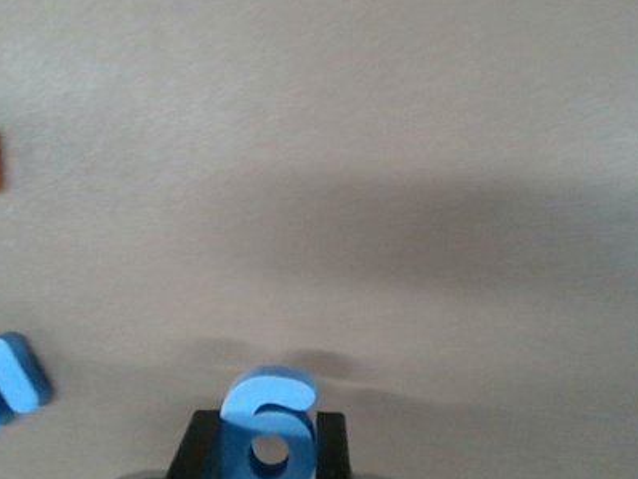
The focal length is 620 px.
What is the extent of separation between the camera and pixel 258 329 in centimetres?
18.3

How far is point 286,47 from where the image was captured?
173 millimetres

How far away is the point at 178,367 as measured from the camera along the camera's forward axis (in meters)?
0.184

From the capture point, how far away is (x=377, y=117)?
0.574 feet

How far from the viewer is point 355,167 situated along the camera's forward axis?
0.579 feet

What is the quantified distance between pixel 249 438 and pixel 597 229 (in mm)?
112

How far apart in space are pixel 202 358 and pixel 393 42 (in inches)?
4.18

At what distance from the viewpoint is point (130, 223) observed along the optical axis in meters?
0.180

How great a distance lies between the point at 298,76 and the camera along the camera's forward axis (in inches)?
6.84

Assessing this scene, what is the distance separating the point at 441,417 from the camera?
0.606 ft

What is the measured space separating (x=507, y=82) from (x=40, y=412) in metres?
0.168

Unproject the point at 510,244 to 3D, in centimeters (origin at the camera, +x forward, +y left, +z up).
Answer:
(17.8, -5.5, -0.1)

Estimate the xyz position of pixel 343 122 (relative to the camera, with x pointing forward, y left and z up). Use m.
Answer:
(0.175, -0.007, 0.033)

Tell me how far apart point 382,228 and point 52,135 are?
99 mm

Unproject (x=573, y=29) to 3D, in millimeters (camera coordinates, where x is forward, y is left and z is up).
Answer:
(171, -70, 58)

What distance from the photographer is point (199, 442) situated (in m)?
0.146

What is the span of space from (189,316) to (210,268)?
0.016 metres

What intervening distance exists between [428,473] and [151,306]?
0.316 feet
